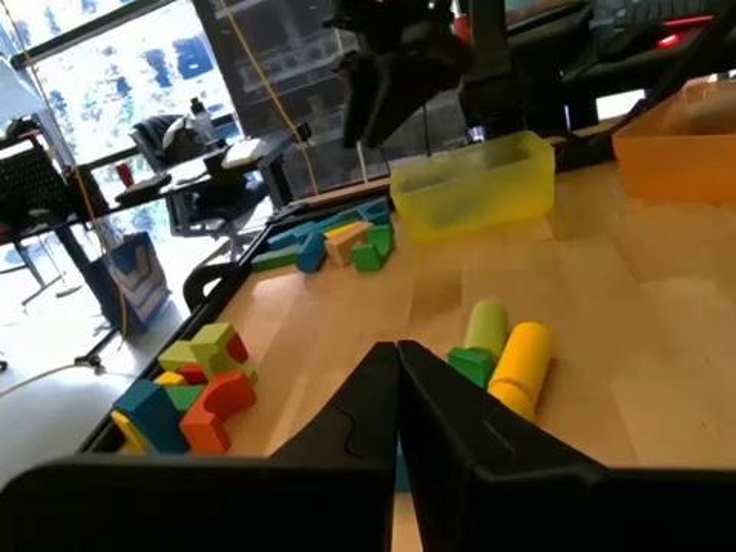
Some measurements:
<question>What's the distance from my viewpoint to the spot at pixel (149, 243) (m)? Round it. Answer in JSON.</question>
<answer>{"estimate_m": 2.99}</answer>
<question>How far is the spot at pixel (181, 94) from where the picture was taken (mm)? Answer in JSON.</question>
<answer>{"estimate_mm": 3356}</answer>
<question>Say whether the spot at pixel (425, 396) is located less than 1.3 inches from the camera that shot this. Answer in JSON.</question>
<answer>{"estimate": false}</answer>
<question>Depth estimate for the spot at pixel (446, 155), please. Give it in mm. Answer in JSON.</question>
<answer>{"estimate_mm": 660}</answer>
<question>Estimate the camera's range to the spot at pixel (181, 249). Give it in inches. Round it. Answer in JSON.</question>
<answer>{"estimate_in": 128}</answer>
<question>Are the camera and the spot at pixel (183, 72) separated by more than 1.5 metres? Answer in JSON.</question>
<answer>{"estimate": true}</answer>
